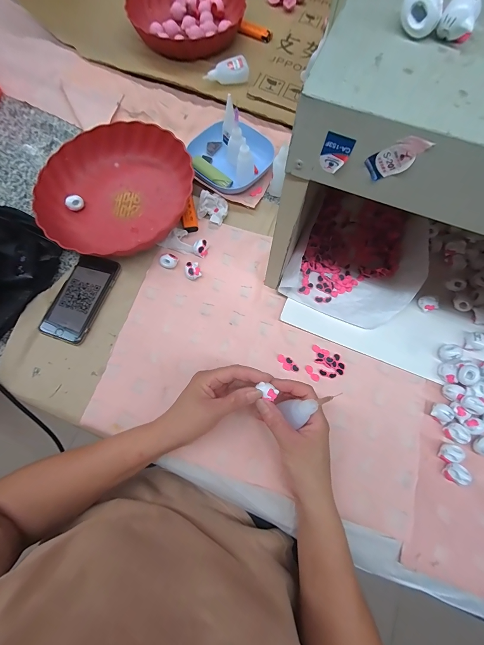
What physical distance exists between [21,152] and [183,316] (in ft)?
1.521

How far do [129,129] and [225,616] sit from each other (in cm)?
64.3

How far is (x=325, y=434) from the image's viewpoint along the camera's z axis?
0.317m

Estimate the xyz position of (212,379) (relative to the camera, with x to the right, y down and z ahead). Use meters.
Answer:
(-0.034, 0.067, 0.328)

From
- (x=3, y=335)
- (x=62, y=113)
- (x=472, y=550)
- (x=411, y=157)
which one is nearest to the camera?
(x=411, y=157)

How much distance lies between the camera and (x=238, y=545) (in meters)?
0.293

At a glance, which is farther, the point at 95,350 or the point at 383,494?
the point at 95,350

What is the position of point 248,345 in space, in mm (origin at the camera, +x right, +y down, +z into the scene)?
(9, 33, 406)

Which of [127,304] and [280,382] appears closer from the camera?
[280,382]

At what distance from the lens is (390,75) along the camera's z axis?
18.0 centimetres

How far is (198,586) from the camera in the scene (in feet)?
0.766

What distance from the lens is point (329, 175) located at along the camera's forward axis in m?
0.217

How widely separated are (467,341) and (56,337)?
0.579 metres

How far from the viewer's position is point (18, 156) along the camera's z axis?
20.66 inches

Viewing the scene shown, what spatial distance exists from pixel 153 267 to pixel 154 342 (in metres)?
0.123

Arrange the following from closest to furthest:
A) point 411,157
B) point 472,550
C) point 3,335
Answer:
1. point 411,157
2. point 472,550
3. point 3,335

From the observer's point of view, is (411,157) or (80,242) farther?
(80,242)

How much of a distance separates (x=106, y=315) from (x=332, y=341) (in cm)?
33.8

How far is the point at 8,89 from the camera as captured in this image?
2.069 ft

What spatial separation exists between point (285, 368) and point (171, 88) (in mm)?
607

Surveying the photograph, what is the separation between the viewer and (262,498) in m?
0.353

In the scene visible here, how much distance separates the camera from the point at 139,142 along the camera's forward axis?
1.600 feet

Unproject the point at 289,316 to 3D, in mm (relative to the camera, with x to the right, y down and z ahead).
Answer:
(70, -9, 411)
